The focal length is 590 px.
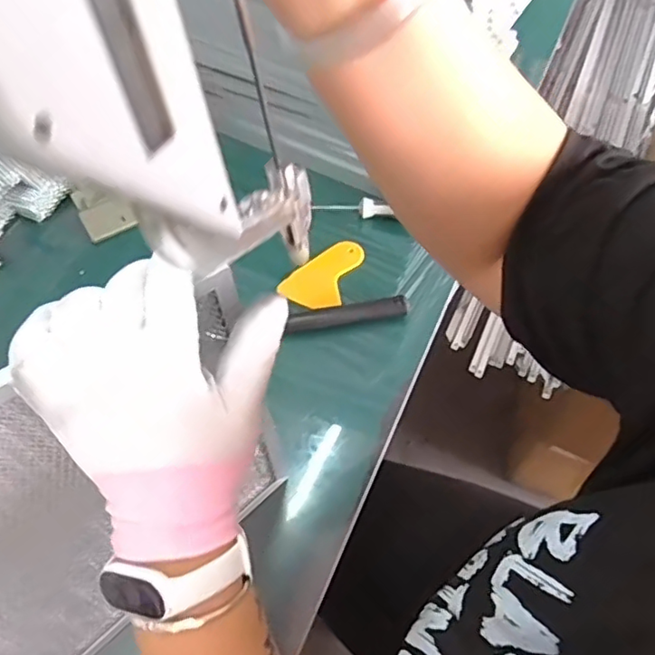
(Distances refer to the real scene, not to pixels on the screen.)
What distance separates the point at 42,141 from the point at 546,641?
0.931ft

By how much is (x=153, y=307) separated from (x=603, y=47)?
1220 mm

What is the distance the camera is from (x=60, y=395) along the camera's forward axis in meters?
0.26

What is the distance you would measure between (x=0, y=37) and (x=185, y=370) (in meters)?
0.17

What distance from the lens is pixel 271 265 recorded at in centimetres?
88.5

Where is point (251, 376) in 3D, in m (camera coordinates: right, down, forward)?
(-0.035, 0.023, 0.271)

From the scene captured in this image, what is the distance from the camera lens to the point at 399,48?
24.9cm

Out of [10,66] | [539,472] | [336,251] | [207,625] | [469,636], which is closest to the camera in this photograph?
[10,66]

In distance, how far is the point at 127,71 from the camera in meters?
0.16

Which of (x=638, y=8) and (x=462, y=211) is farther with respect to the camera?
(x=638, y=8)

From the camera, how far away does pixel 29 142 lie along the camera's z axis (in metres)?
0.13

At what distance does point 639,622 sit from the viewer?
0.23m

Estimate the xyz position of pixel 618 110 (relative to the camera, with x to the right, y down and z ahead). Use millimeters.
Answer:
(511, -381, 1057)

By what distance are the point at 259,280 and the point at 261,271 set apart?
0.01 metres

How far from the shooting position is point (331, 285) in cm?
63.6

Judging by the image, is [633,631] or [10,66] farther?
[633,631]

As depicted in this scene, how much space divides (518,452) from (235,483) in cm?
97.5

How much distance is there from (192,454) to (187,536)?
0.04 m

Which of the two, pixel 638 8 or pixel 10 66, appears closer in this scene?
pixel 10 66

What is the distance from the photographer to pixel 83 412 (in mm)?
260

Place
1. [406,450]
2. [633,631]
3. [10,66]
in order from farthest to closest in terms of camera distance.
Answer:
[406,450] → [633,631] → [10,66]

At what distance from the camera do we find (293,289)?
2.039ft

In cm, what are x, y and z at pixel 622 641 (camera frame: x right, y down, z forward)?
(11.7, 12.5, 23.3)
